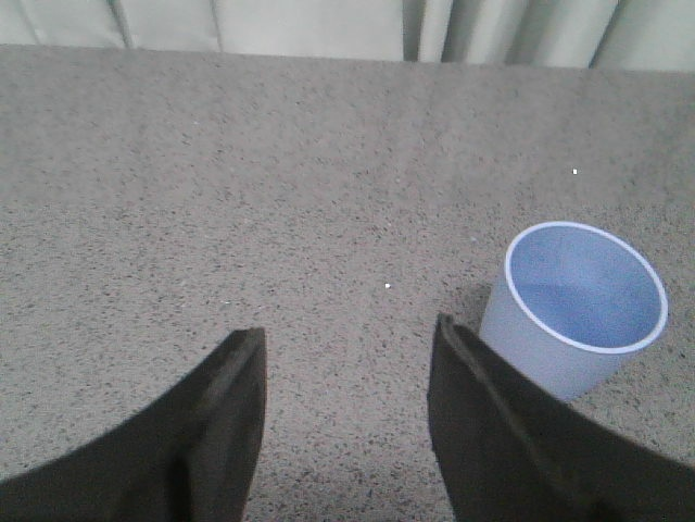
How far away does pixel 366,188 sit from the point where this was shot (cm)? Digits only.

44.6

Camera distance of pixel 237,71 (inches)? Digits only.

21.3

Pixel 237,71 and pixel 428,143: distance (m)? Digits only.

0.209

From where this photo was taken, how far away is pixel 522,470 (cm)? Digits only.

7.4

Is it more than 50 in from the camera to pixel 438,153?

no

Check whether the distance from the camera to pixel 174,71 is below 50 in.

yes

